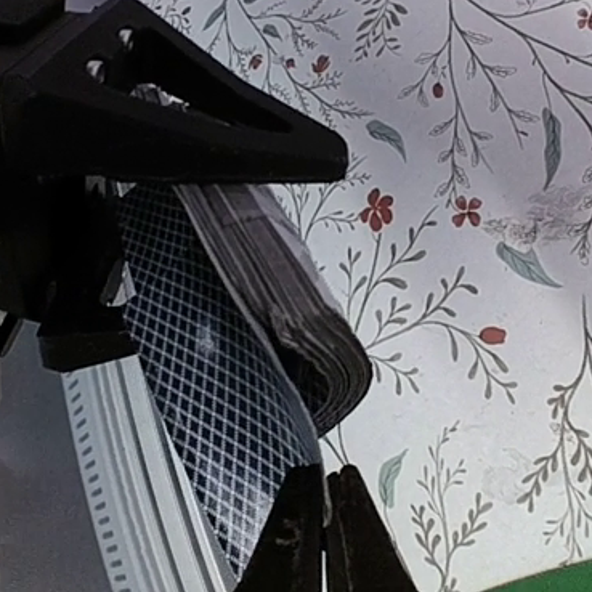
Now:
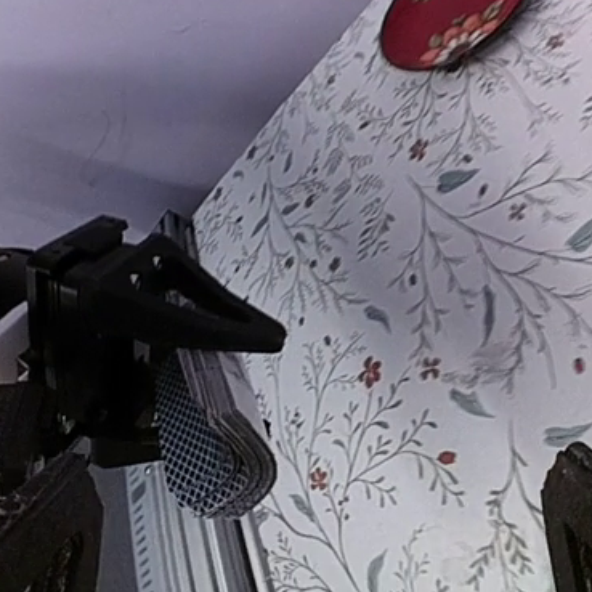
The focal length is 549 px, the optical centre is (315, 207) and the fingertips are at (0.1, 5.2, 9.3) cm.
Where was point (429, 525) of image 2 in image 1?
[466, 423]
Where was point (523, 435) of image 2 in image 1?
out of view
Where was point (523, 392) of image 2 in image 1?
out of view
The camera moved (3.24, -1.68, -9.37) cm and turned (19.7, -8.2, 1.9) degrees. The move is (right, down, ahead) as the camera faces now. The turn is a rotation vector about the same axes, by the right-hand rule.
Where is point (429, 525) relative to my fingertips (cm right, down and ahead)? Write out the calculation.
Match in image 1: (466, 423)
Lens distortion: large, but it has little effect on this depth
With the camera's turn undone = (466, 423) rotated by (-19.7, 8.2, -1.9) degrees = (618, 703)
Parallax in x = 618 - 429 = 189 px
Pixels from centre = 618 - 315 = 303 px
Depth = (focal length * move right - pixels from centre * move ahead) / parallax = (549 * 3.24 - 303 * (-9.37)) / 189 = (1778.76 - (-2839.11)) / 189 = 4617.87 / 189 = 24.4 cm
Right of the camera: about 5.8 cm
Down from the camera: about 16.3 cm
Offset = (right, down, depth) - fingertips = (5.8, 16.3, 24.4) - (0.1, 5.2, 9.3) = (5.7, 11.1, 15.1) cm
Between the fingers? no
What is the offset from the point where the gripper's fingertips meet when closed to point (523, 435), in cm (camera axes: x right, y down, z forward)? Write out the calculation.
Match in image 1: out of view, so can't triangulate
Depth: about 23.7 cm
Right of the camera: about 10.1 cm
Down from the camera: about 11.1 cm
Offset = (right, down, depth) - fingertips = (10.1, 11.1, 23.7) - (0.1, 5.2, 9.3) = (10.0, 5.9, 14.4) cm
Between the fingers? no
